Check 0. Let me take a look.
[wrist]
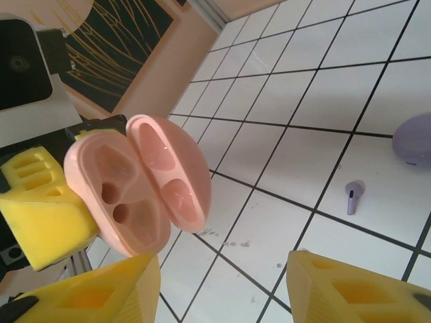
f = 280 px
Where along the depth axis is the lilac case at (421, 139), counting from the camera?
It's 9.5 inches away.
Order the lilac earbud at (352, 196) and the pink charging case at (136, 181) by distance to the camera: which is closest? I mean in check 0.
Pretty sure it's the pink charging case.
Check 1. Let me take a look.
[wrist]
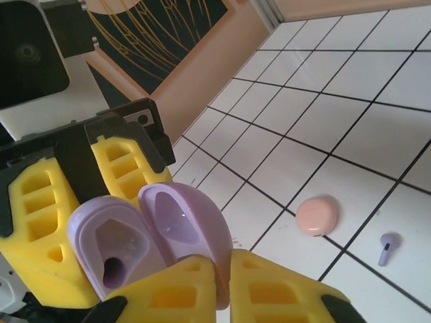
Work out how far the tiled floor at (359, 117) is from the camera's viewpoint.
About 15.8 inches from the camera.
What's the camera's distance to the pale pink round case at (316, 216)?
13.1 inches, roughly.
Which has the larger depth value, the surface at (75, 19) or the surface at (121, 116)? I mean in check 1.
The surface at (121, 116) is further away.
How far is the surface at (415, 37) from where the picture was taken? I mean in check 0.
Roughly 12.7 inches from the viewpoint.
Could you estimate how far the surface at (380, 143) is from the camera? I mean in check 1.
About 14.0 inches from the camera.
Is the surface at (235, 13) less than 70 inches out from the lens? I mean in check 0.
yes
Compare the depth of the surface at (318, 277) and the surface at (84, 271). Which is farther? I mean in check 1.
That's the surface at (318, 277).
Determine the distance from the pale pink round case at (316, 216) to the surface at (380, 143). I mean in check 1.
My estimate is 5.1 inches.
